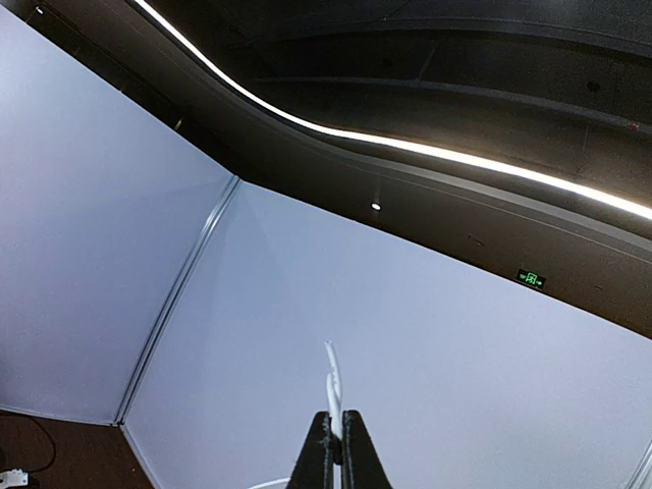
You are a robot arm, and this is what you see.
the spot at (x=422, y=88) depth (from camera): 7.8 feet
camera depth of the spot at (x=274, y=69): 10.4 feet
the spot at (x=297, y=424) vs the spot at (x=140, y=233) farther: The spot at (x=140, y=233)
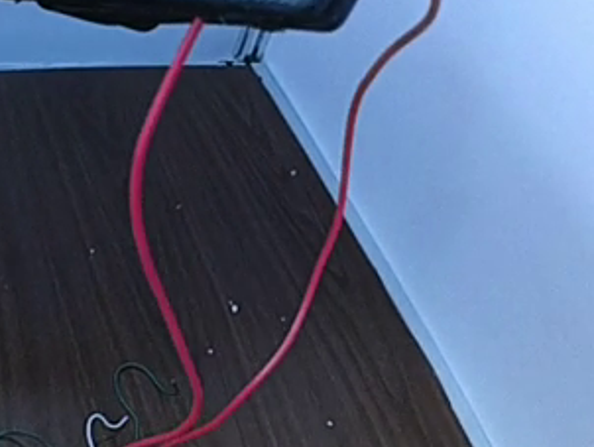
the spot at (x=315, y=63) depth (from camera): 2.7 feet
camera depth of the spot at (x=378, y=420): 1.9 feet
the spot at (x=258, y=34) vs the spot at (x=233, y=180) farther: The spot at (x=258, y=34)
